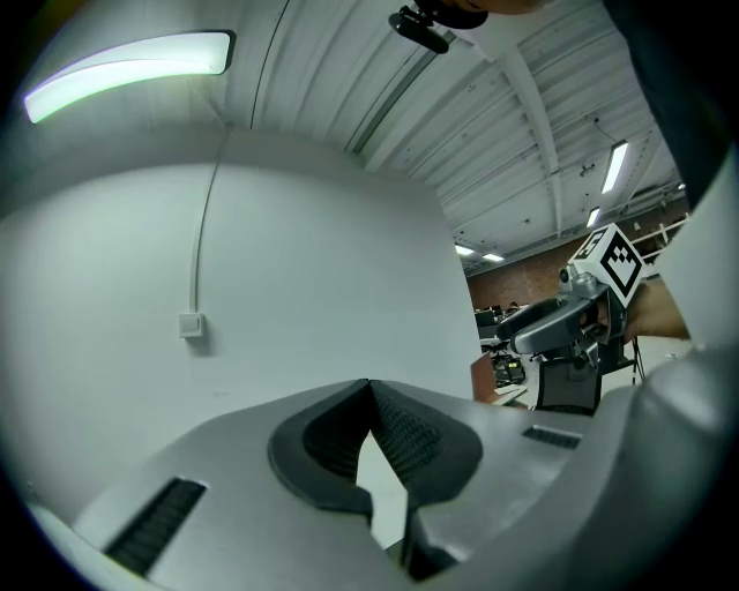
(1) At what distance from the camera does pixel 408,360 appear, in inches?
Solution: 39.0
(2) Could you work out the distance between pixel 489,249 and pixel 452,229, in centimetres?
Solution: 213.1
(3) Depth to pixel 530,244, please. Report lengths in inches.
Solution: 159.1
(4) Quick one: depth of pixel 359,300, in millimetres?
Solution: 904
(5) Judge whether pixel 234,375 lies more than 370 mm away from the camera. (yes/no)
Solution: Yes
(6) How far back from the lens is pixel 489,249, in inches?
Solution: 166.2
